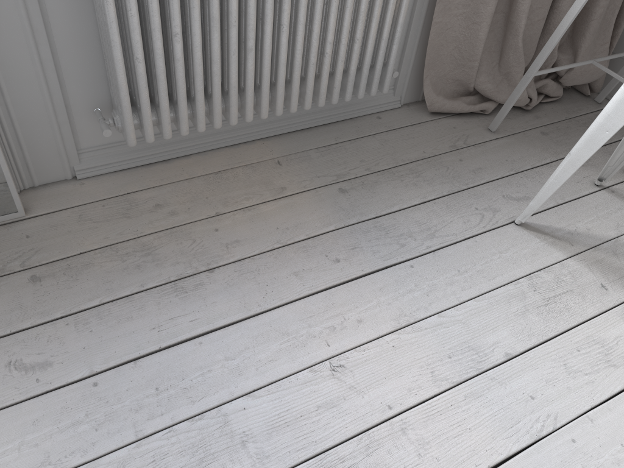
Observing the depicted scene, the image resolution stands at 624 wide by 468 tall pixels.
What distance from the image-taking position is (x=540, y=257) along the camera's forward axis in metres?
1.49

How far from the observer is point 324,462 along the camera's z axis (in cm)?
104

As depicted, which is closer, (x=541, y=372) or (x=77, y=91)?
(x=541, y=372)

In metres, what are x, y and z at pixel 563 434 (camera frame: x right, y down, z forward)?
(0.53, 0.42, 1.13)

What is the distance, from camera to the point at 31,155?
142 centimetres

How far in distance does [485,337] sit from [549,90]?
3.95ft

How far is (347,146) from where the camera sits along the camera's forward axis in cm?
176

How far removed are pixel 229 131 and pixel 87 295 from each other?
0.68 meters

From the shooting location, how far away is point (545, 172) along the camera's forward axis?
1.77 metres

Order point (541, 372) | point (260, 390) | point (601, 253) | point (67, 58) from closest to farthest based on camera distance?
1. point (260, 390)
2. point (541, 372)
3. point (67, 58)
4. point (601, 253)

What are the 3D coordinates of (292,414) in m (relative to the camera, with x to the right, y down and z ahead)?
(-0.04, 0.37, 1.10)

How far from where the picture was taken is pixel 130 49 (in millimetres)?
1282

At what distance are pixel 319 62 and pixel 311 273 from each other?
24.9 inches

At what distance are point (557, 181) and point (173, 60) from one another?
1.03 m

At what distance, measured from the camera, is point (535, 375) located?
4.01ft

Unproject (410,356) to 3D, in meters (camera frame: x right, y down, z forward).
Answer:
(0.22, 0.28, 1.22)

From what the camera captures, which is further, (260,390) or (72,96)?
(72,96)

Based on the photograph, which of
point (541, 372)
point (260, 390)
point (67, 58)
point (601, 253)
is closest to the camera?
point (260, 390)

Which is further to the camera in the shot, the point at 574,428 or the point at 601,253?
the point at 601,253

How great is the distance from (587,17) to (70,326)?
1.87 metres

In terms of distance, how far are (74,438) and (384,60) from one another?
1.33 meters

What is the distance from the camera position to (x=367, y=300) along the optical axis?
1322 millimetres

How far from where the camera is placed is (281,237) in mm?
1440
